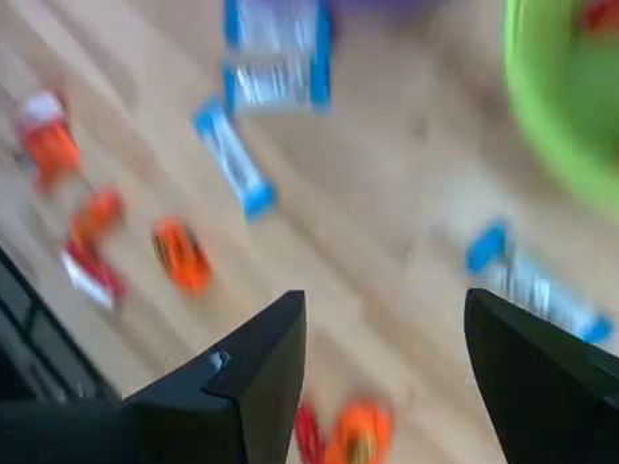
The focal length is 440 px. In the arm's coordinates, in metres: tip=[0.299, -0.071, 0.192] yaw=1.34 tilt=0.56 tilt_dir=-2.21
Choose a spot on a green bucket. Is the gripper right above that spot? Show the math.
Green bucket: at (576, 78)
Spot straight below the gripper: (524, 230)
Gap right in the image ≈ 0.024 m
Gap up in the image ≈ 0.089 m
Image right, in the arm's axes = (cos(yaw), sin(yaw)) = (cos(1.34), sin(1.34)) = (0.229, 0.973)
Image up, in the arm's axes = (-sin(yaw), cos(yaw)) = (-0.973, 0.229)
Move = gap right × image right + gap up × image up = 0.024 × (0.229, 0.973) + 0.089 × (-0.973, 0.229) = (-0.081, 0.044) m
Target = tip + move = (0.299, -0.071) + (-0.081, 0.044) = (0.218, -0.027) m
Length of the move = √((-0.081)² + 0.044²) = 0.092 m
Lined up (within 0.02 m)? 0.092 ≥ 0.02, so no
